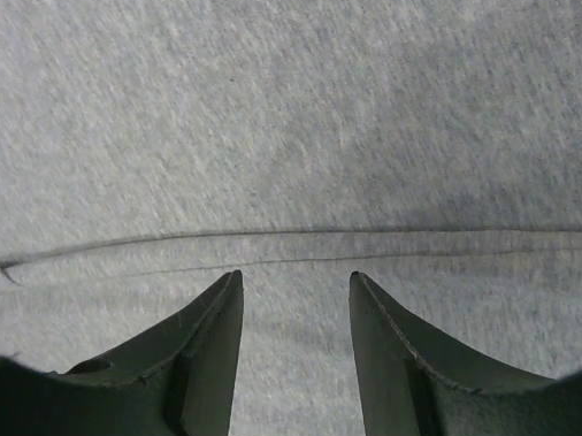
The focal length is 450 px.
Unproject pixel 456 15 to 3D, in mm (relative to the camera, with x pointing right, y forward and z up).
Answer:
(51, 138, 62)

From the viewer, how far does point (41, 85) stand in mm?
226

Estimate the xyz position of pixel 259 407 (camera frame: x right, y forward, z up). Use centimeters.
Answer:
(-1.7, 24.3, -10.3)

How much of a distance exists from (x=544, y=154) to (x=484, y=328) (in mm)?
70

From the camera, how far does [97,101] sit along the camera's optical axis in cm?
21.4

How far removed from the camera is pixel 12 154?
256 millimetres

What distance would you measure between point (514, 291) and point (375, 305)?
79 mm

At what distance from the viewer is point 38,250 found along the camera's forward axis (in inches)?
11.02

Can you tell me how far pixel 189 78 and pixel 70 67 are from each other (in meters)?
0.068

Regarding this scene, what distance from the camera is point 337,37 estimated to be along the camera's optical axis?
0.156 metres

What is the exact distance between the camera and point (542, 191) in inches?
5.73

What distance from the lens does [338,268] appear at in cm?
18.9

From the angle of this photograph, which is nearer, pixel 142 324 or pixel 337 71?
pixel 337 71

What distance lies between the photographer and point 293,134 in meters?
0.176

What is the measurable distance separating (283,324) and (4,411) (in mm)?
184

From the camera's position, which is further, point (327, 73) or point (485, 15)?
point (327, 73)

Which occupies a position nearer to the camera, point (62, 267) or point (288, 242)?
point (288, 242)

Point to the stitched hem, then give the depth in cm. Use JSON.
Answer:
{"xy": [290, 239], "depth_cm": 19.4}
